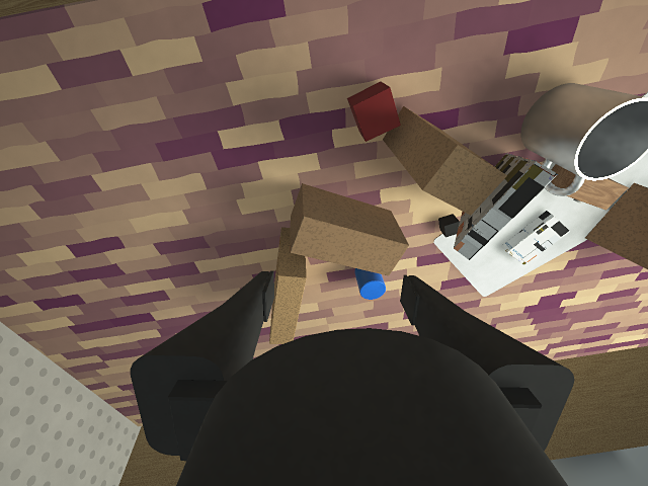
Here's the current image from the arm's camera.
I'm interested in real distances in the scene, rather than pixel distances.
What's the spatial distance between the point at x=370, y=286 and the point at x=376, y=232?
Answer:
roughly 5.0 inches
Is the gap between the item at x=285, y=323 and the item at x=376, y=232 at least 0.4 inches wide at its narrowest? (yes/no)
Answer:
yes
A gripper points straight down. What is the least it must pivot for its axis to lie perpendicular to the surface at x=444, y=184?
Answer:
roughly 0 deg
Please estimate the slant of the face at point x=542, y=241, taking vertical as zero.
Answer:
roughly 90 deg
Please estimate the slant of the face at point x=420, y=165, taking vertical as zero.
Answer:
roughly 0 deg
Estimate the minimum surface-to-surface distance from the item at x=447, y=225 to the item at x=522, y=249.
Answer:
roughly 4.2 inches
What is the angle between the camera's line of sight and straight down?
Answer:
roughly 37 deg
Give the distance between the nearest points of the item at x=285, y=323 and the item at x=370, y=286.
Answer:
roughly 4.0 inches
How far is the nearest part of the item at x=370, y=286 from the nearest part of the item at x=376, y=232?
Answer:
roughly 1.8 inches
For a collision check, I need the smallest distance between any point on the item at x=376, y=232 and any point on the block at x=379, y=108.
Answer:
roughly 3.6 inches
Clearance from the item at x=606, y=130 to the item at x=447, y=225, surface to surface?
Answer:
roughly 4.4 inches
